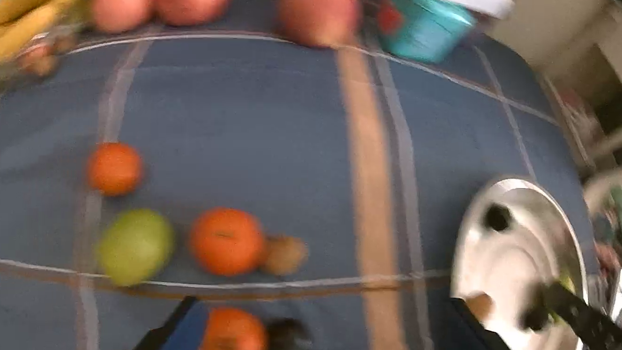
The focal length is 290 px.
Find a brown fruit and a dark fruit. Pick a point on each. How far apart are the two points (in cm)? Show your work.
Brown fruit: at (285, 255), depth ≈ 16.9 cm
Dark fruit: at (290, 339), depth ≈ 15.6 cm
Difference across the image ≈ 4.9 cm
Depth difference = 16.9 - 15.6 = 1.3 cm
Straight-line distance = √(difference across the image² + depth difference²) = √(4.9² + 1.3²) = 5.1 cm
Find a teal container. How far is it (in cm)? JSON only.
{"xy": [423, 21], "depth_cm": 23.3}
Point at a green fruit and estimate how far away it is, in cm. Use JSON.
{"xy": [135, 246], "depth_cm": 13.7}
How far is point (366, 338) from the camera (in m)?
0.18
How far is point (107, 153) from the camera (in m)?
0.15
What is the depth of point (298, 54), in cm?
24.1
